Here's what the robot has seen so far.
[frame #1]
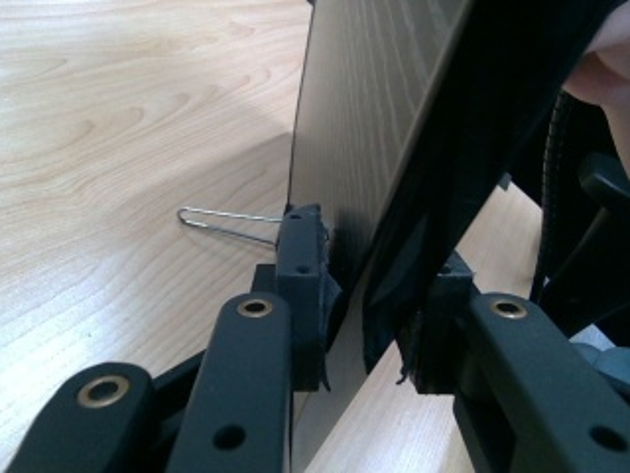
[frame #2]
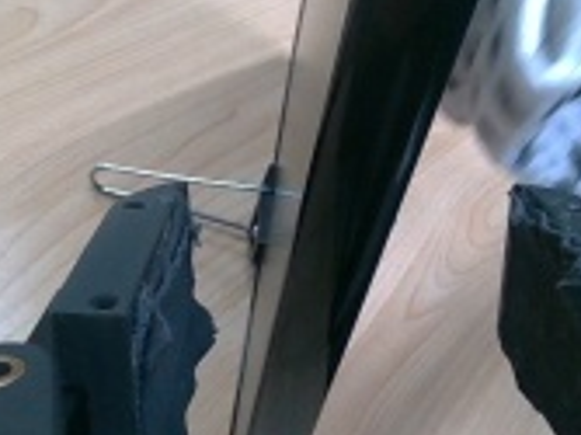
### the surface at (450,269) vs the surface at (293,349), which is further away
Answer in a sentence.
My answer is the surface at (450,269).

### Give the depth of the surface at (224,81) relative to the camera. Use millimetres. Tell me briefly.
Roughly 385 mm.

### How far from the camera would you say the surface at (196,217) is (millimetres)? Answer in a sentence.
That's 318 mm.

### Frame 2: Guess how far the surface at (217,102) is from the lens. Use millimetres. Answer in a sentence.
It's roughly 372 mm from the lens.

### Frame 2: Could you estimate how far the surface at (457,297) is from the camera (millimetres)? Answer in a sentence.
The depth is 365 mm.

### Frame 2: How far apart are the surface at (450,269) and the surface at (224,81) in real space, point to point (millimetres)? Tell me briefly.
Roughly 148 mm.

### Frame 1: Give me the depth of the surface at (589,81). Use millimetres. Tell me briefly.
Close to 239 mm.

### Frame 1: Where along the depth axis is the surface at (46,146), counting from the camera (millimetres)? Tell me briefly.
Approximately 265 mm.

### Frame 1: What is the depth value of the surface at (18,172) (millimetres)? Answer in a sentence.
It's 246 mm away.

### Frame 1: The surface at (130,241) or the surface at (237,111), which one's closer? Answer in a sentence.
The surface at (130,241) is nearer.

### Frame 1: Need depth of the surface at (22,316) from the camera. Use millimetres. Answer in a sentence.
It's 204 mm away.

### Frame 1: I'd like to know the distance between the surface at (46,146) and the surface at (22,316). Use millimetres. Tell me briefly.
Around 116 mm, point to point.

